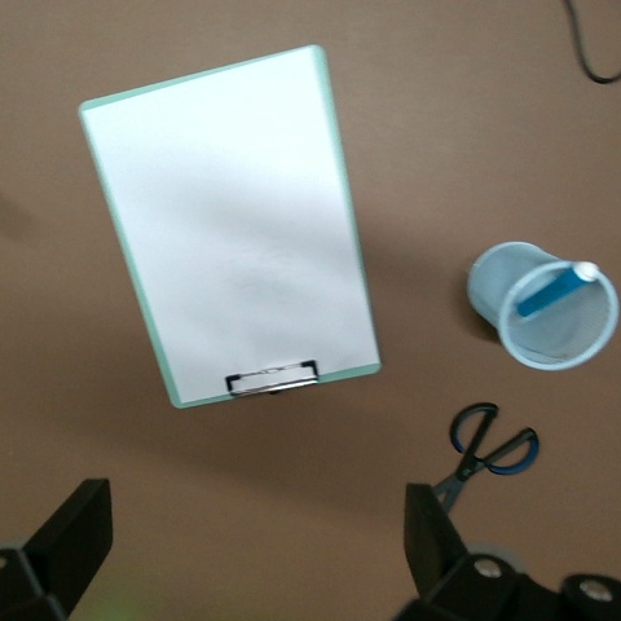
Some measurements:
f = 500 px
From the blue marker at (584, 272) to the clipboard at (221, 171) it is 30.9 cm.
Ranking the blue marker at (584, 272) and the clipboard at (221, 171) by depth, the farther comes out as the clipboard.
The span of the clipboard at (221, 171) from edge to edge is 22.3 cm.
